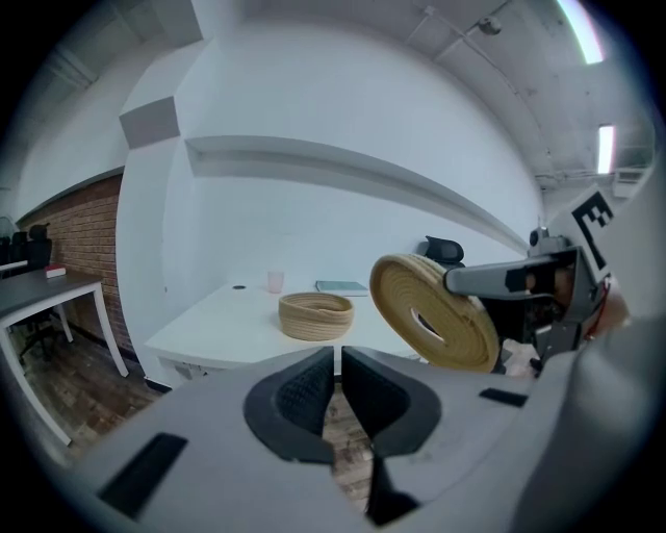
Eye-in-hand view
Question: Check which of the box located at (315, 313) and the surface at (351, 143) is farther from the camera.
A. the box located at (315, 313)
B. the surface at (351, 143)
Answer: B

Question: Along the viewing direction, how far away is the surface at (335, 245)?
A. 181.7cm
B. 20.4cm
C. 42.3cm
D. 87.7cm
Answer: D

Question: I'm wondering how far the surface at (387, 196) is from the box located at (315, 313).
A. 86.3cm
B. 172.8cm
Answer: A

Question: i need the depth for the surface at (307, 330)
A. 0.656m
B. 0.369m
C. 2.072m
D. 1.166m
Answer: B

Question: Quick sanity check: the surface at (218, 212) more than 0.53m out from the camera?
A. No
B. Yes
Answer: B

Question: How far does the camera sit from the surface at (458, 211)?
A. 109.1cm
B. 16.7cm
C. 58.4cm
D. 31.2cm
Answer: A

